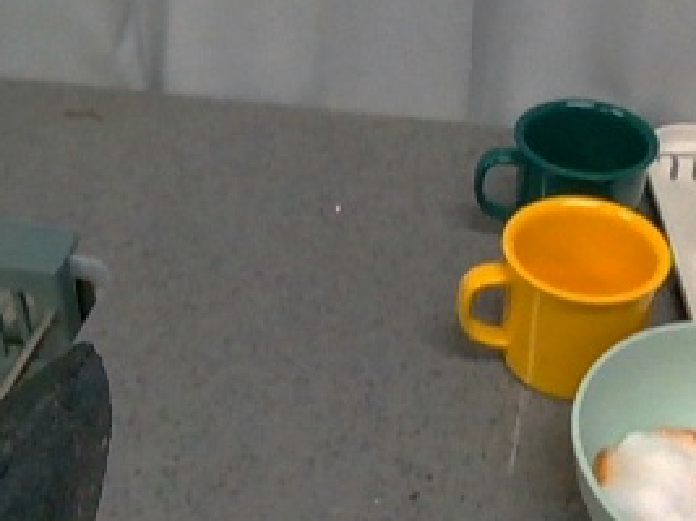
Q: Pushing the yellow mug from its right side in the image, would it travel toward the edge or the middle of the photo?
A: The middle.
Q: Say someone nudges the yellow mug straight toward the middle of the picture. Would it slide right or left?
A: Left.
